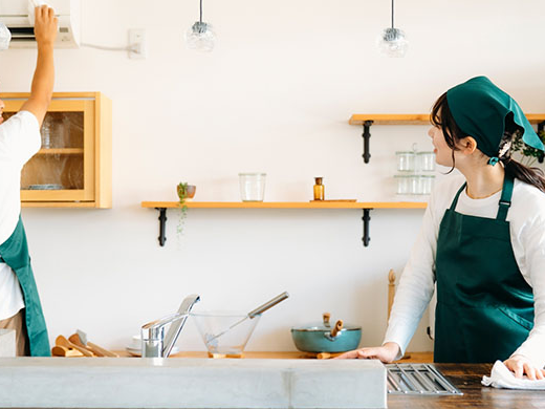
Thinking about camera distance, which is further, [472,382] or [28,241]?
[28,241]

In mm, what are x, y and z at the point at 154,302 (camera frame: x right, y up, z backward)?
(-579, -481, -3618)

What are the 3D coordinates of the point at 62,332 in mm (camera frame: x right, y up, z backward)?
(-1031, -630, -3592)

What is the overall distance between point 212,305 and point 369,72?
136cm

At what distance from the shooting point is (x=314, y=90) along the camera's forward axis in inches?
143

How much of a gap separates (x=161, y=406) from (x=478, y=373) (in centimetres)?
92

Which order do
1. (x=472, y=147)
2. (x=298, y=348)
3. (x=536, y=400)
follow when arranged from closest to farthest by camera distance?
(x=536, y=400), (x=472, y=147), (x=298, y=348)

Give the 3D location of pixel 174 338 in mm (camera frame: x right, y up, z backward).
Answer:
(-275, -375, -2070)

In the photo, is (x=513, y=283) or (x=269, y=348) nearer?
(x=513, y=283)

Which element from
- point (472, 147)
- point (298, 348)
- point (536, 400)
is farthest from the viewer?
point (298, 348)

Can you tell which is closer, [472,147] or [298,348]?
[472,147]

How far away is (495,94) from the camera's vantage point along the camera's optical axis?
211cm

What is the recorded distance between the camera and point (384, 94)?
3.63 m

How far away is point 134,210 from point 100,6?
1.01 m

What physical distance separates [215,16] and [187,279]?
1292 millimetres

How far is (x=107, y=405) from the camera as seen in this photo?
1.60m

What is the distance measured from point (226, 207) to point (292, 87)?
673 millimetres

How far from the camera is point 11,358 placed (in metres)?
1.77

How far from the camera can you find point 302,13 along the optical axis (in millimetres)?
3638

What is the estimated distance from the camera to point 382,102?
3633 mm

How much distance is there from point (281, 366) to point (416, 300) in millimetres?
868

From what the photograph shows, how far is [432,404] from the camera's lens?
1.69 meters

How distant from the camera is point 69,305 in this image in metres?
3.61
